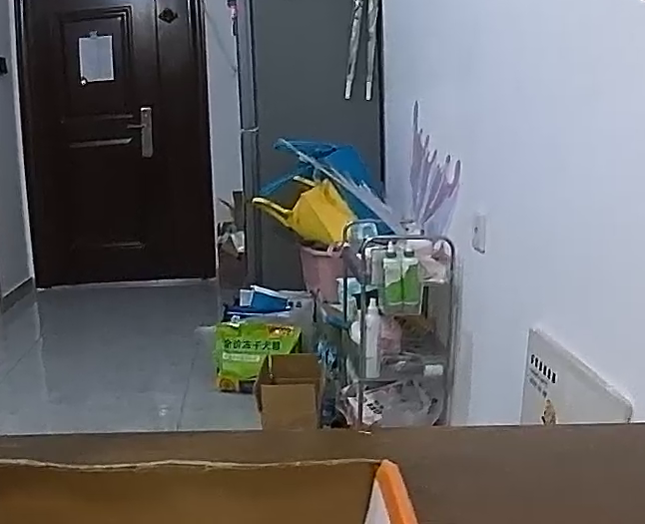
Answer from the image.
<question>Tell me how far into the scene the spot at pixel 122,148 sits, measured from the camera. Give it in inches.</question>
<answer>172.2 in</answer>
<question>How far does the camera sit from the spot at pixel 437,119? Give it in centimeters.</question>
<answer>211.5 cm</answer>
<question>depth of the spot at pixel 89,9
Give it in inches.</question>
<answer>167.1 in</answer>
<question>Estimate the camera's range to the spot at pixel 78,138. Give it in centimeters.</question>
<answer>434.7 cm</answer>
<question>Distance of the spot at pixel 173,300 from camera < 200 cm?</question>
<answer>No</answer>
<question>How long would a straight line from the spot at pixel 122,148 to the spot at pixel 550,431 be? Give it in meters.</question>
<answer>4.174 m</answer>
